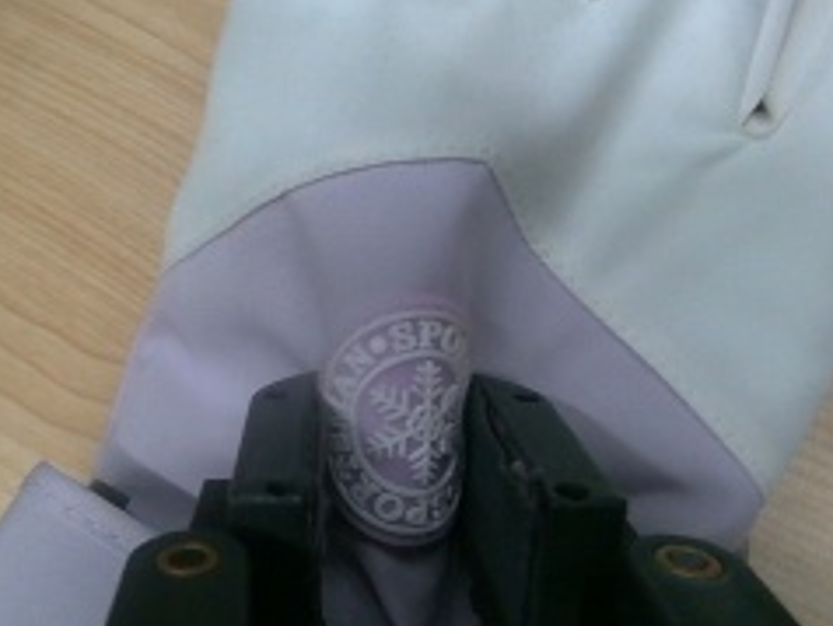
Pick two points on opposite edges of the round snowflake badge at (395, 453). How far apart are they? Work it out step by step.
Actual size ≈ 3.0 cm
Edges: (395, 313), (395, 543)
Size in pixels = 543 − 313 = 230 px
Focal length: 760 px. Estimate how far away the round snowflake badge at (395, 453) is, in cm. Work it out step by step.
Depth = focal length × actual size / size in pixels = 760 × 3.0 / 230 = 9.9 cm
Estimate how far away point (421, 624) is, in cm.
10.3
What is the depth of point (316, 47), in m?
0.099
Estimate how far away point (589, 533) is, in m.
0.075
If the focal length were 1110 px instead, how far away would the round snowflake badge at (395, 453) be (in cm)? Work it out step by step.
Depth = focal length × actual size / size in pixels = 1110 × 3.0 / 230 = 14.5 cm
